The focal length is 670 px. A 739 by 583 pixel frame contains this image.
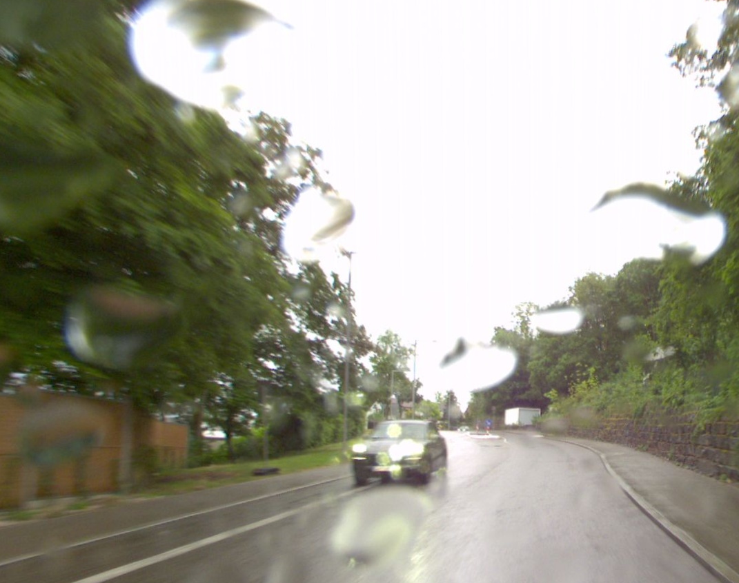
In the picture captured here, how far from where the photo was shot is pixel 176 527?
34.4 feet

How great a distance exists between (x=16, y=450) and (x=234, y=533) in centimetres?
404

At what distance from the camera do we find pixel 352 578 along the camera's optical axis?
21.2 feet

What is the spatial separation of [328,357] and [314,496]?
2077cm

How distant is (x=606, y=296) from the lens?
74.7m

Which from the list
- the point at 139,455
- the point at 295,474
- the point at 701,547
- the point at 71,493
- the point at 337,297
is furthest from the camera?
the point at 337,297

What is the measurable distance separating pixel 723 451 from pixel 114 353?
13803 millimetres

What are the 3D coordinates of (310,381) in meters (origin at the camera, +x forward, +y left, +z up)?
(32.57, 2.57, -4.21)

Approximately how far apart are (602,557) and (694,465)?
13.5 metres

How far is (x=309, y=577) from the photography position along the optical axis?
6633 millimetres

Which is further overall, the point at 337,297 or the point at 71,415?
the point at 337,297

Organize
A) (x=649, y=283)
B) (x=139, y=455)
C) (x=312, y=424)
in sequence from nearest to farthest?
(x=139, y=455) < (x=312, y=424) < (x=649, y=283)

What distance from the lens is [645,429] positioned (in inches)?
1268

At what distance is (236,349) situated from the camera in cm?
1754

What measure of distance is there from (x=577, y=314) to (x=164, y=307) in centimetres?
6889

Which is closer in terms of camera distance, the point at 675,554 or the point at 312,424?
the point at 675,554

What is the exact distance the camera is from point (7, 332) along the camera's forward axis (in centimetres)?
1490

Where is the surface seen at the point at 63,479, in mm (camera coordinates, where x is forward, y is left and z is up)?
(12627, 5133, -3286)

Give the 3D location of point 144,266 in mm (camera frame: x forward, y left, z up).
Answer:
(13763, 3918, 345)

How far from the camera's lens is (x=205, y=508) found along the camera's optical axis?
12542mm

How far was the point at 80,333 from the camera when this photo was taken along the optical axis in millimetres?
12807

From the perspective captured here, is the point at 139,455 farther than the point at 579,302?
No

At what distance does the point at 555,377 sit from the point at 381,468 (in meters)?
59.0
